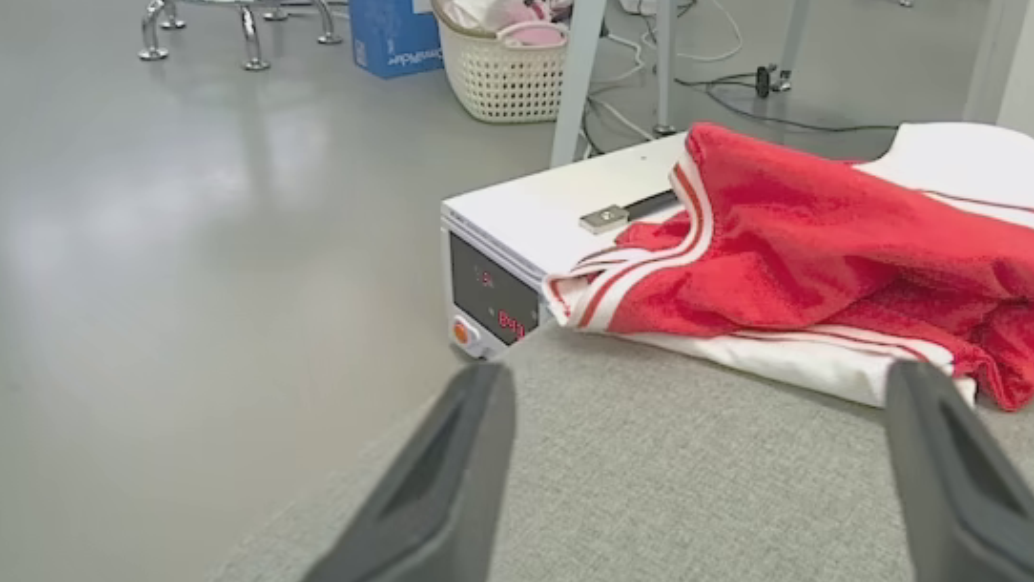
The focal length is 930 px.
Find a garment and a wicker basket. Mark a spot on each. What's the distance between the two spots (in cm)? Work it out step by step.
Garment: pixel (954, 254), depth ≈ 31.7 cm
Wicker basket: pixel (504, 79), depth ≈ 144.5 cm
Offset in the image plane ≈ 49.9 cm
Depth offset = 144.5 − 31.7 = 112.8 cm
Total distance = √(offset in the image plane² + depth offset²) = √(49.9² + 112.8²) = 123.3 cm
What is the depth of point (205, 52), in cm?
175.8
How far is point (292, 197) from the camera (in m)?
1.296
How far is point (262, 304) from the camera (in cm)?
108.1
